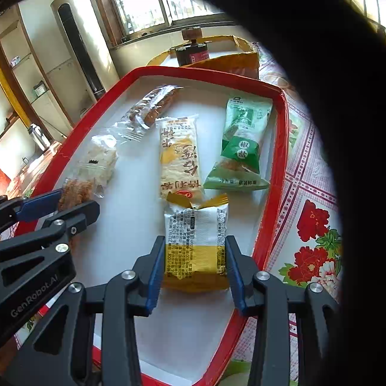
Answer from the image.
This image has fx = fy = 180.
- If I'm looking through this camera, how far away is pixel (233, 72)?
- approx. 8.2 in
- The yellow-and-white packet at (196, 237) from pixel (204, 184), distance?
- approx. 1.6 in
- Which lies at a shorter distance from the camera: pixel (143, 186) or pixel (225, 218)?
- pixel (225, 218)
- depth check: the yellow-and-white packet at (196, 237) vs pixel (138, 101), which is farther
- pixel (138, 101)
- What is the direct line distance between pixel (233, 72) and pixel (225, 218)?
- approx. 8.2 in
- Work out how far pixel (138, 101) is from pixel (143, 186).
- approx. 4.5 in
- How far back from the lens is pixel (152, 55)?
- approx. 49.0 in
